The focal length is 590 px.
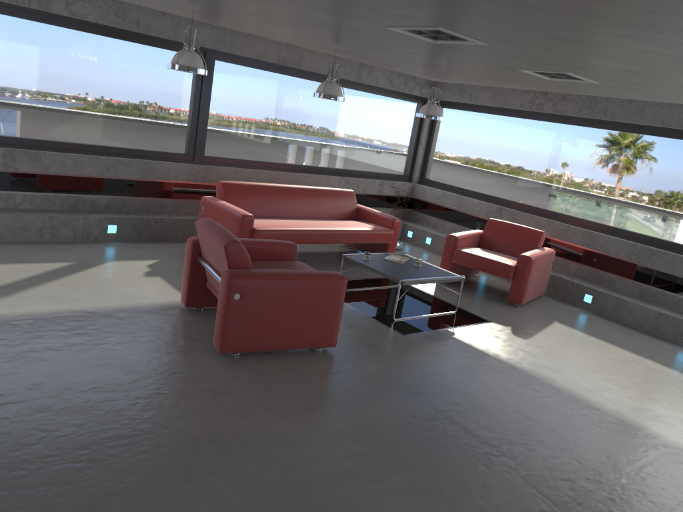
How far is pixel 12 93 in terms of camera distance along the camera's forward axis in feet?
21.2

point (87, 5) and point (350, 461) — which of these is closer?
point (350, 461)

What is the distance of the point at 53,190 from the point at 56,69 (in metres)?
1.36

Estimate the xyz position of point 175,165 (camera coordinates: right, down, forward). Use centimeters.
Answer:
(-217, -118, 770)

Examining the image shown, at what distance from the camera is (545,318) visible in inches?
279

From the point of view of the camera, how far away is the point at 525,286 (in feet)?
23.8

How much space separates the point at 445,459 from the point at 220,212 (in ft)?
14.2

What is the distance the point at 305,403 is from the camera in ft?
13.2

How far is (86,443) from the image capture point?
319 cm

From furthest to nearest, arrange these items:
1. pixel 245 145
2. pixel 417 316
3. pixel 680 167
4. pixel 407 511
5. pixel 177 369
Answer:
pixel 245 145
pixel 680 167
pixel 417 316
pixel 177 369
pixel 407 511

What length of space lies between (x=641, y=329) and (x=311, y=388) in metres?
4.93

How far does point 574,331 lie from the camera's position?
677 cm

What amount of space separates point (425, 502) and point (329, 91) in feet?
16.1

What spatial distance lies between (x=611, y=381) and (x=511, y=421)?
5.48ft

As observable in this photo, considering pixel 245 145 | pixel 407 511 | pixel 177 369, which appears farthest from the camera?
pixel 245 145

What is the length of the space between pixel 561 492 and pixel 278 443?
5.60 ft

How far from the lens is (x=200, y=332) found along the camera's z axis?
4909 mm

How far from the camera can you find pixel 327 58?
871 cm

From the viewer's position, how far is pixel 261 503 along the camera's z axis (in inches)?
116

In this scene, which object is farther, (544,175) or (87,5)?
(544,175)

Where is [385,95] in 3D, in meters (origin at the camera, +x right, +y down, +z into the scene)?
(0.72, -2.65, 9.73)

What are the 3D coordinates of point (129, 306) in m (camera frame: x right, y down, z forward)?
(-1.87, 0.44, 5.20)

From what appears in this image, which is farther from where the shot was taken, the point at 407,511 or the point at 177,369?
the point at 177,369
